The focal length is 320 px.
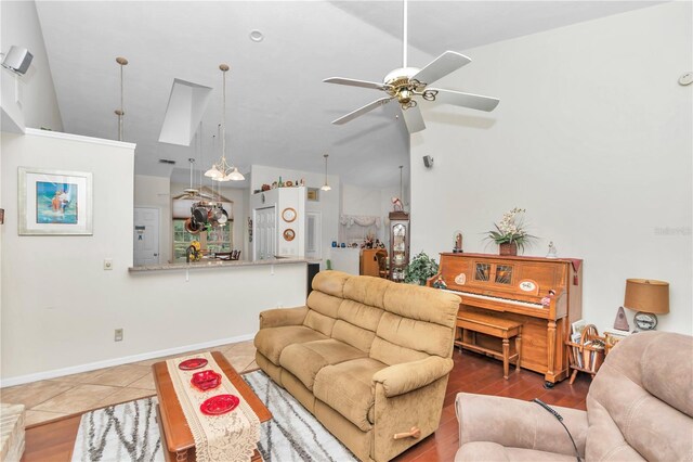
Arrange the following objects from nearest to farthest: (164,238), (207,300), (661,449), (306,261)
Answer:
(661,449) < (207,300) < (306,261) < (164,238)

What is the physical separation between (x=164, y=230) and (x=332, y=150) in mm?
4584

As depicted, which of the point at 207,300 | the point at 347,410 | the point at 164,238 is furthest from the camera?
the point at 164,238

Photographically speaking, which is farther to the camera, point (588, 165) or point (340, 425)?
point (588, 165)

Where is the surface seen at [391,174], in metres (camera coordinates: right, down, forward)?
(1.31, -1.66, 9.41)

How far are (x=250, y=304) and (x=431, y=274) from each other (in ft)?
8.23

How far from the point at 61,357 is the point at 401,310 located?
343cm

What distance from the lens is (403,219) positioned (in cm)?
675

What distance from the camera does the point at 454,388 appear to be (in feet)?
9.89

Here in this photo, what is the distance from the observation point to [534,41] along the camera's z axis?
3637 mm

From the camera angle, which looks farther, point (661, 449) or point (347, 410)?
point (347, 410)

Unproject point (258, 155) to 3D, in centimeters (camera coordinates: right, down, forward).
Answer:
(-190, -162, 695)

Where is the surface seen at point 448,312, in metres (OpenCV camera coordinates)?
(0.70, 0.56, 2.19)

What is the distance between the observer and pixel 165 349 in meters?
3.79

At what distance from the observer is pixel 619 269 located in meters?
3.11

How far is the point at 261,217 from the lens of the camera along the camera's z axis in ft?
24.0

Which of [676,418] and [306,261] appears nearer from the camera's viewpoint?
[676,418]

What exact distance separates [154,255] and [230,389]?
695cm

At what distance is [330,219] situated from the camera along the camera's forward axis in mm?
8711

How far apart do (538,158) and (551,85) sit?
0.80 m

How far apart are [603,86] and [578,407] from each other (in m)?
3.01

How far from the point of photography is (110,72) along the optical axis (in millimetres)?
4238

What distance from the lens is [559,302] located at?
3.03 metres
